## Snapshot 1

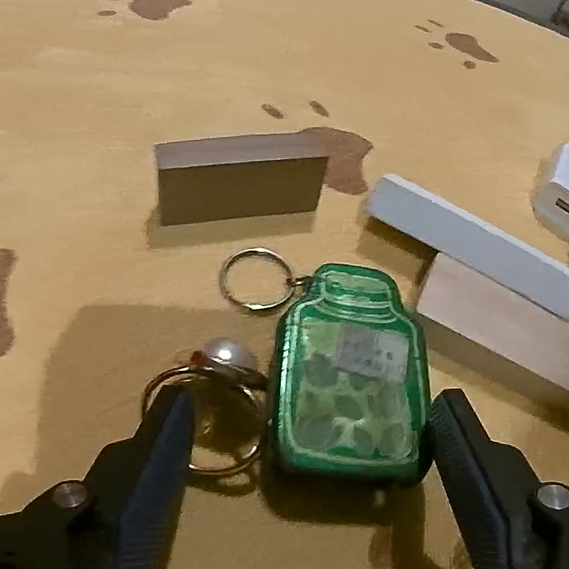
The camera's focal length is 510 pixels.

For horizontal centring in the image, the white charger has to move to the left.
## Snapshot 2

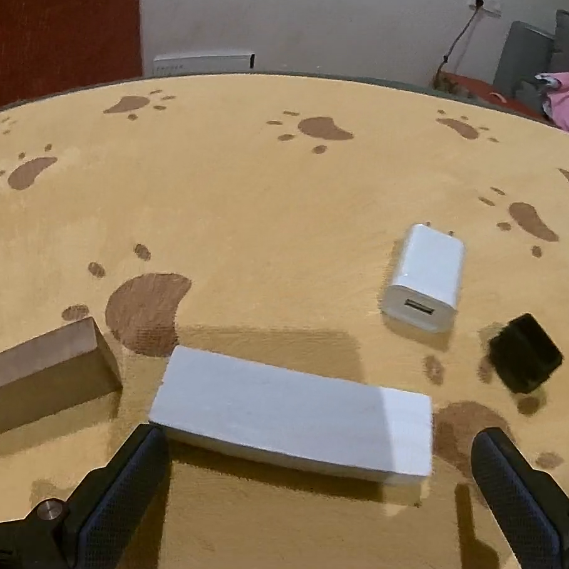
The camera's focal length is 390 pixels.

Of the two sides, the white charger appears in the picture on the right.
